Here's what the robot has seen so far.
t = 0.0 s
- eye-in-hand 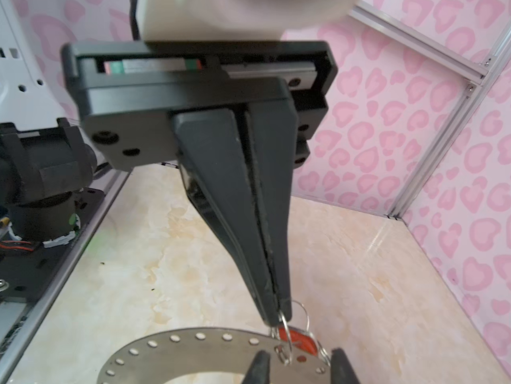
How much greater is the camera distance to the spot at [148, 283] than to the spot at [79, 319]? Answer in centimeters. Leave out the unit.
5.6
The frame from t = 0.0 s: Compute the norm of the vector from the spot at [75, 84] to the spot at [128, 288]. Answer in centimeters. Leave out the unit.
33.8
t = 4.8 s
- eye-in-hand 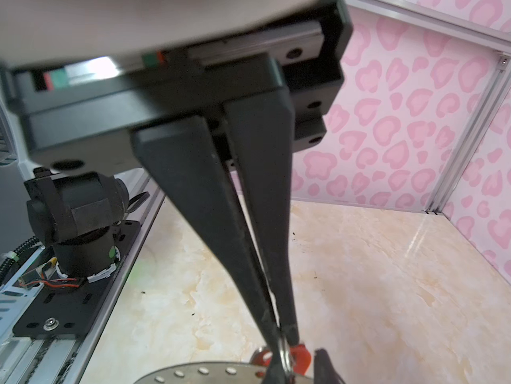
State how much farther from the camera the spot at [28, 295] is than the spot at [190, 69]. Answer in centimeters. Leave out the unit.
29.4
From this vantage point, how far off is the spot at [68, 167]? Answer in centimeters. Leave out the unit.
9.0
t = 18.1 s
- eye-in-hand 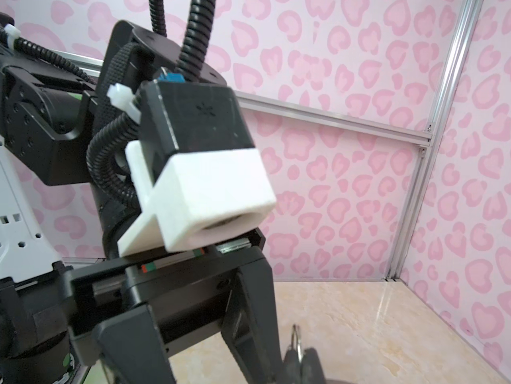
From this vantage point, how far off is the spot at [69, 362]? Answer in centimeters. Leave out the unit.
39.1
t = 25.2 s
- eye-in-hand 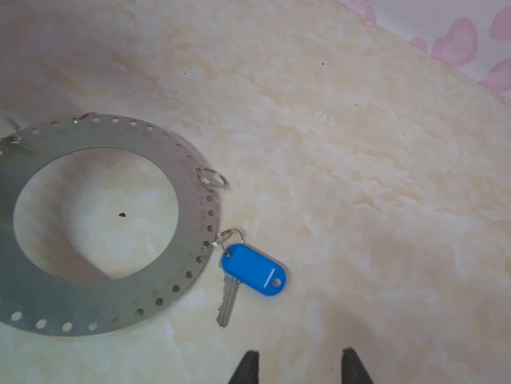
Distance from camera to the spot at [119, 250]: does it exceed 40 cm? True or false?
False.
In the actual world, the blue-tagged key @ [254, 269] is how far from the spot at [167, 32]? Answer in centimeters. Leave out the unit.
27.8
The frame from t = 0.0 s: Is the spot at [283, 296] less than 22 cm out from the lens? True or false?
True.
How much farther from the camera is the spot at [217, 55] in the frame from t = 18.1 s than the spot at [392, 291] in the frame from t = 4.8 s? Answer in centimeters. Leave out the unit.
20.0
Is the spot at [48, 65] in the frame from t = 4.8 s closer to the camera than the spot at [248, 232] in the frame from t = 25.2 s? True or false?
True.
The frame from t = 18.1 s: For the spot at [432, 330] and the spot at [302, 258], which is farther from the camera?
spot at [302, 258]
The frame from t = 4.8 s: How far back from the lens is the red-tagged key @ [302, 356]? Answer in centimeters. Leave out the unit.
9.8
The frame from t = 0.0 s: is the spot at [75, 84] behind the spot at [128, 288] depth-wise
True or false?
False.
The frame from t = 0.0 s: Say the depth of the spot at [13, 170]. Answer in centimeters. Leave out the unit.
31.0
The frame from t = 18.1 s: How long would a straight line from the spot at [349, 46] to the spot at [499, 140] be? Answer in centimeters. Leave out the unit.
39.9
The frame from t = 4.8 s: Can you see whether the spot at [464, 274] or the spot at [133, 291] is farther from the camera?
spot at [464, 274]
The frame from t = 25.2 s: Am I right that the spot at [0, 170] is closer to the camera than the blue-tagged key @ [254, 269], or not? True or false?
False.
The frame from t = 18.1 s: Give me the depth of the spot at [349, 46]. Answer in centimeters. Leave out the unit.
64.1
